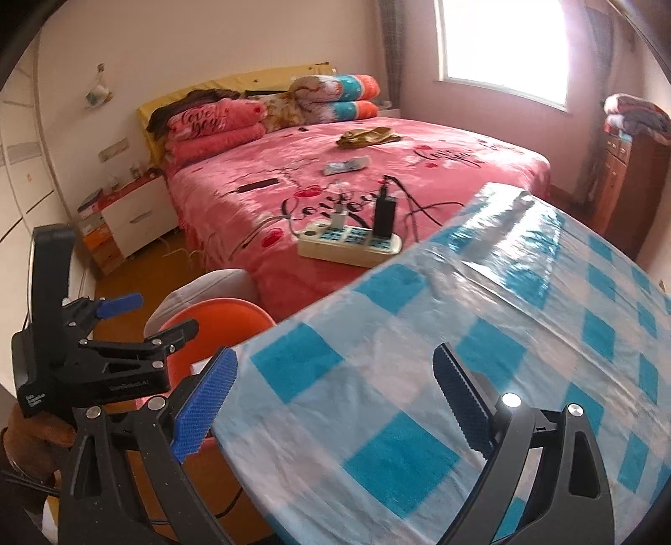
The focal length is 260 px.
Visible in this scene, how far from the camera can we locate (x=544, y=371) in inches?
6.09

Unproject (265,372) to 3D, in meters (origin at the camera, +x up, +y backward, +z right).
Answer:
(-0.072, -0.180, -0.054)

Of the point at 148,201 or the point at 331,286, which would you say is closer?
the point at 331,286

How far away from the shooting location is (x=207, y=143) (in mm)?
1261

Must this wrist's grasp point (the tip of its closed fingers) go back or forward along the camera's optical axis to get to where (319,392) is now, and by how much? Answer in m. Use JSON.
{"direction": "forward", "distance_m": 0.039}

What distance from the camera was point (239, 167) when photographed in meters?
1.028

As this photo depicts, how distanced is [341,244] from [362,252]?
3.6cm

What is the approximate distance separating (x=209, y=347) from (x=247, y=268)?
8.20 inches

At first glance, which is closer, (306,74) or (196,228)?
(196,228)

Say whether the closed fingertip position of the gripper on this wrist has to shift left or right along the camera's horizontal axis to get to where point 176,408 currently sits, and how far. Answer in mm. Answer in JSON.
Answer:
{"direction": "left", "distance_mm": 53}

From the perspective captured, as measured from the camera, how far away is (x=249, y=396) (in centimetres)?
16.6

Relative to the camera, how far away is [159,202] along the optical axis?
1370mm

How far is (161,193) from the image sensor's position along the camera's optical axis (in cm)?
135.1

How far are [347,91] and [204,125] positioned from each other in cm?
110.7

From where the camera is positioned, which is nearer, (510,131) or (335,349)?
(335,349)

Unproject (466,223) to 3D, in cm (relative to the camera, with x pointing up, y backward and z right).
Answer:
(7.0, -30.0, 16.5)

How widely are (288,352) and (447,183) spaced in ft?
2.175

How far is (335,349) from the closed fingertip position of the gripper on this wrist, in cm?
6.6

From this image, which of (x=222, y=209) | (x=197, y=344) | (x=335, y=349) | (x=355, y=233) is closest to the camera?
(x=335, y=349)

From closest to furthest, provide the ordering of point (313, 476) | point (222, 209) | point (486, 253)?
point (313, 476) < point (486, 253) < point (222, 209)

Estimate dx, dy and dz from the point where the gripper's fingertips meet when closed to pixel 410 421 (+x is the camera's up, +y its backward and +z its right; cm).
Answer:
(-5.9, -1.8, 4.7)

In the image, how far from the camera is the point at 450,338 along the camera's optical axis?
0.192 metres

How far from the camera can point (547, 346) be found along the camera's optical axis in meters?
0.171

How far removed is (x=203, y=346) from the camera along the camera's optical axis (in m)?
0.359

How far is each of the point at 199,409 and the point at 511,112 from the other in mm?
2889

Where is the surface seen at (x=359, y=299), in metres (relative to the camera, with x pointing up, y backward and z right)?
(-0.019, -0.229, 0.019)

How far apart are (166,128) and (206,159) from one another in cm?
36.4
